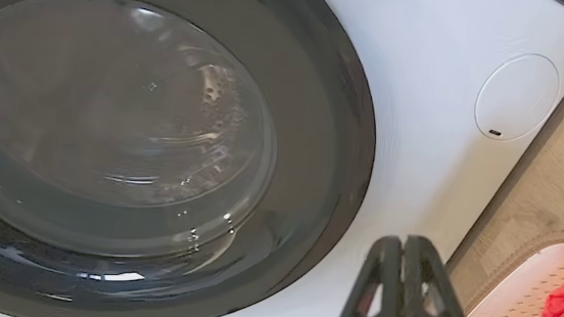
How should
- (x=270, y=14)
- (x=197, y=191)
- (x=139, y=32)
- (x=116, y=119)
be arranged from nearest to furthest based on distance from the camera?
1. (x=270, y=14)
2. (x=139, y=32)
3. (x=116, y=119)
4. (x=197, y=191)

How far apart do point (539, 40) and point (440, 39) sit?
12.4 centimetres

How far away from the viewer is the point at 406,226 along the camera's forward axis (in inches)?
25.68

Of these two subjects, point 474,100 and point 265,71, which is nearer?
point 265,71

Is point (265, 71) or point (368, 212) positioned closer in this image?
point (265, 71)

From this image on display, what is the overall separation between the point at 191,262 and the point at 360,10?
35.3cm

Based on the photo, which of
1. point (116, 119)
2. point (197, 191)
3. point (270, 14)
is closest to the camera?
point (270, 14)

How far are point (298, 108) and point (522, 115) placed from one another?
0.284m

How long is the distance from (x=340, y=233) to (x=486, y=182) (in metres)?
0.211

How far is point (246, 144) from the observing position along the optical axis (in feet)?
1.863

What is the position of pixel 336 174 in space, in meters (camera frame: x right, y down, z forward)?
(0.058, 0.018, 0.545)

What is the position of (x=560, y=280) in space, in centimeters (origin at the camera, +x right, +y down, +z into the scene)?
(26.4, 11.9, 44.0)

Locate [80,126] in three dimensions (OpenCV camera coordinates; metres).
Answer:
(-0.193, -0.031, 0.546)

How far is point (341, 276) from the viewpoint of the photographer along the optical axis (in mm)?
690

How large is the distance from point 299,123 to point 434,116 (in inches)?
6.35

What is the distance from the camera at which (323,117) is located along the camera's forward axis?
0.507 metres

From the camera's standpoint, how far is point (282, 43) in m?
0.460

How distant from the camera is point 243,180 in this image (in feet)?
1.939

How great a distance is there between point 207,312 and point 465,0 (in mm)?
471

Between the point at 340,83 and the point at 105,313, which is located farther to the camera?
the point at 105,313

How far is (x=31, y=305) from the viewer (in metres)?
0.607

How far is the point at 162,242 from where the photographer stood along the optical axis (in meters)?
0.632

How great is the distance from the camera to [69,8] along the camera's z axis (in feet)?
1.535
